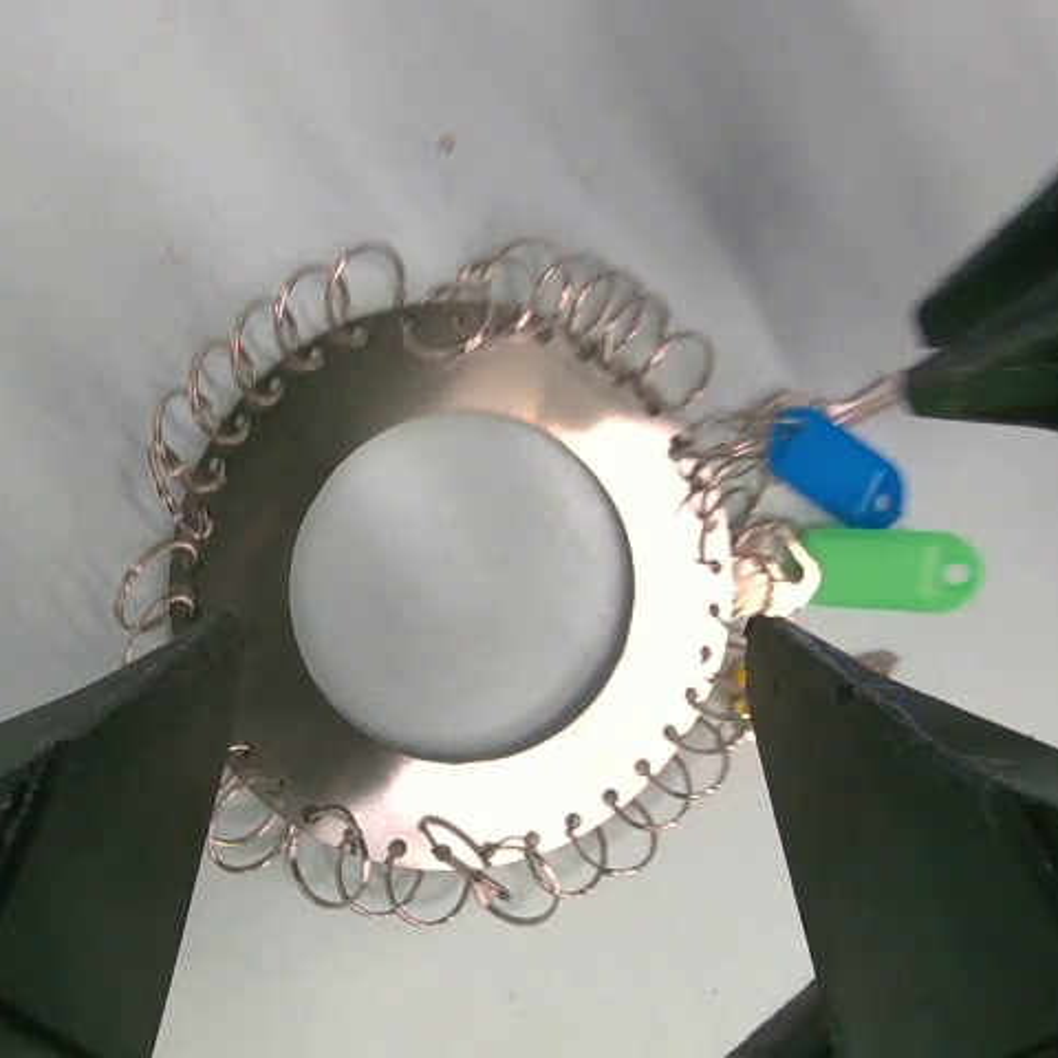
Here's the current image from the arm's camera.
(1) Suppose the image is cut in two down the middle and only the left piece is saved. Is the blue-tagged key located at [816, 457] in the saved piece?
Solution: no
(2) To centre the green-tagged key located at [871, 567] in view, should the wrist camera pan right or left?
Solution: right
